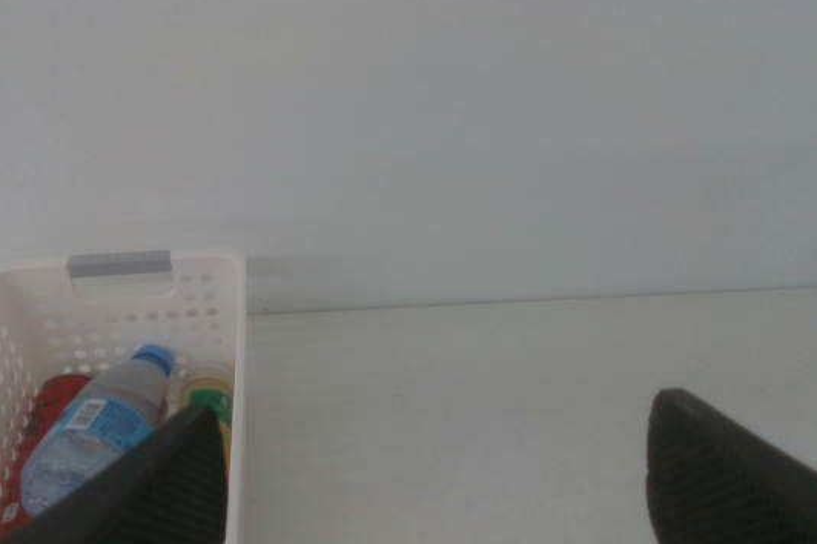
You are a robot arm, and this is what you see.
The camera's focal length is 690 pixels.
The Euclidean distance from the gripper fingertips to the bottle at pixel x=114, y=414 is 0.392 m.
